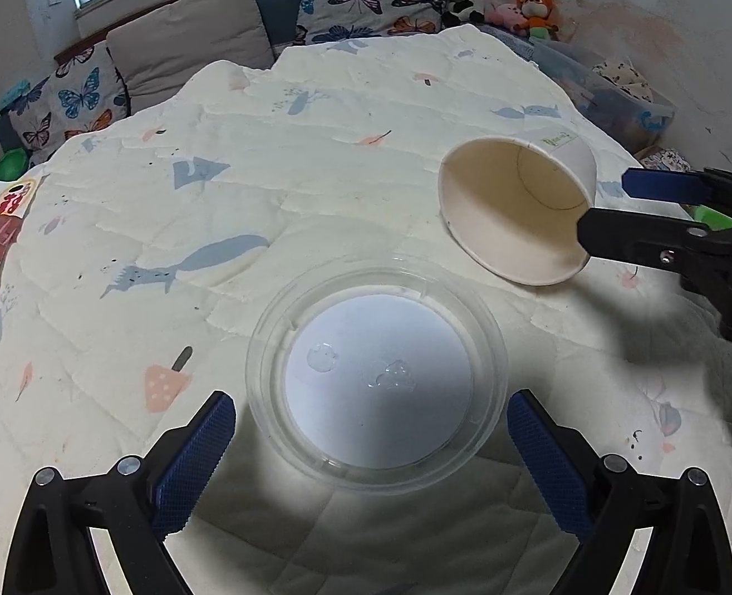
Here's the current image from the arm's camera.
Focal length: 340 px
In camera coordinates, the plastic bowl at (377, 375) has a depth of 13.4 cm.
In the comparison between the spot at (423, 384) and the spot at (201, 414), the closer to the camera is the spot at (201, 414).
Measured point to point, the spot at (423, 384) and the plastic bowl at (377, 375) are 1.9 cm apart.
